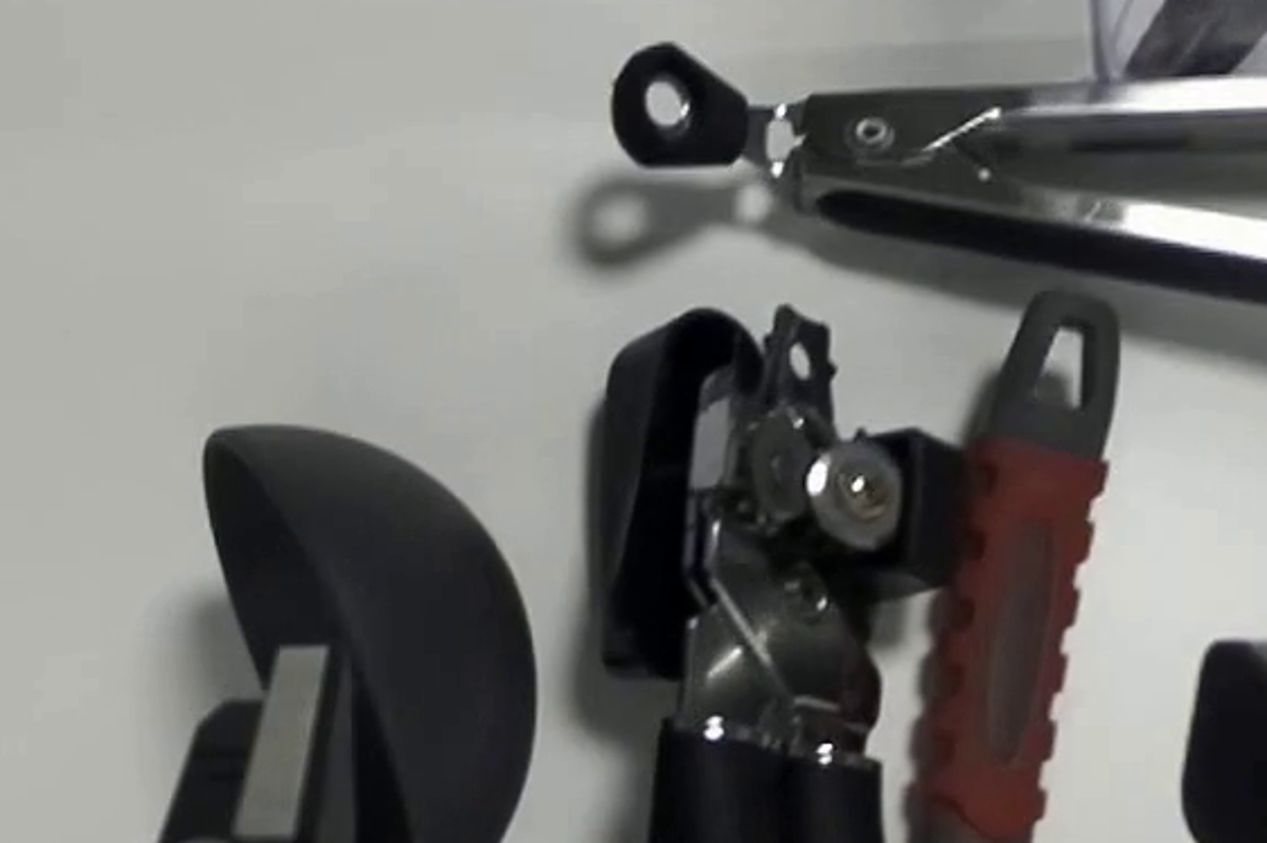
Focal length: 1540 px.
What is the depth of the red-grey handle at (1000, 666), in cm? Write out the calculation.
True size: about 2.4 cm
Opposite edges: (927, 654), (1065, 677)
Apparent size = sqrt((1065 - 927)^2 + (677 - 654)^2) = 140 px
Depth = focal length * true size / apparent size = 1540 * 2.4 / 140 = 26.4 cm
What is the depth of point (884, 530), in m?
0.27
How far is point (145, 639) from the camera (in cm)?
30.6
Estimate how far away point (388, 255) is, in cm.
32.5
